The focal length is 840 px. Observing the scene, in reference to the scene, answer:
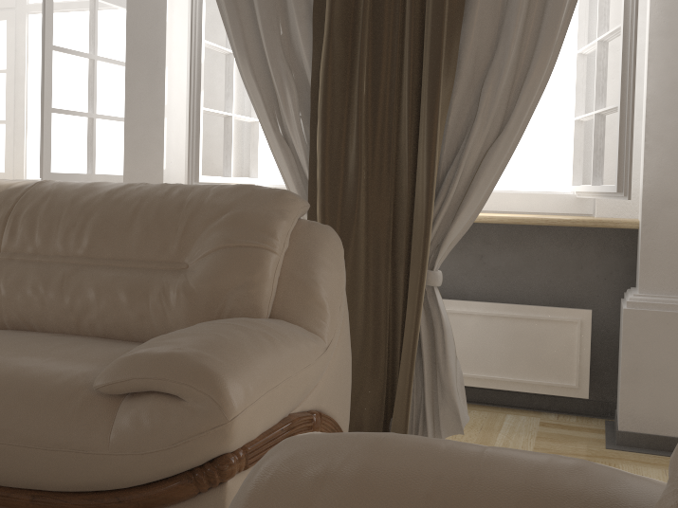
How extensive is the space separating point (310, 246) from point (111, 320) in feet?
1.96

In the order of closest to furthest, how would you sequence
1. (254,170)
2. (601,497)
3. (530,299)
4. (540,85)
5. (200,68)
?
(601,497), (540,85), (200,68), (530,299), (254,170)

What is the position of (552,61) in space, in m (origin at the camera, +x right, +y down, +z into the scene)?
(0.70, -0.63, 2.79)

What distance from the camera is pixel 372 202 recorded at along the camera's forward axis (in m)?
2.91

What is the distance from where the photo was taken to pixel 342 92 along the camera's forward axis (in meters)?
2.86

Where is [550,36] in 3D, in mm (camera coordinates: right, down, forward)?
(685, -708, 2755)

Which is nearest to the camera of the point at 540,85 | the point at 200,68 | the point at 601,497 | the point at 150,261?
the point at 601,497

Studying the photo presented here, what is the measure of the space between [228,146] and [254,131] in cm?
32

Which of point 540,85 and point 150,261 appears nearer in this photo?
point 150,261

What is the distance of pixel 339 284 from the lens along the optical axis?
2.44 m

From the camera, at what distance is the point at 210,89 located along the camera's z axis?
390 centimetres

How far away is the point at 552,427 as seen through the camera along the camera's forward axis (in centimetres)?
330

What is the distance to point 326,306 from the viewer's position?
2.33m

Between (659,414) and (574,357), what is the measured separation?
44 cm

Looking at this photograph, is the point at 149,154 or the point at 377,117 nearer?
the point at 377,117

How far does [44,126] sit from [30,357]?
71.9 inches

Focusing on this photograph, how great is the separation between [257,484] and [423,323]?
191cm

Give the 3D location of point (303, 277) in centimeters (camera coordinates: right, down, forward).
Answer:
(-10, 6, 234)

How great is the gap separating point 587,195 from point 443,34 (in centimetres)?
103

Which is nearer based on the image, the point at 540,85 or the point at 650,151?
the point at 540,85

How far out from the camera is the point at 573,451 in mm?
3017

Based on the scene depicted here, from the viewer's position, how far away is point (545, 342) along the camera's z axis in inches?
135

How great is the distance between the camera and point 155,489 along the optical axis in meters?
1.73
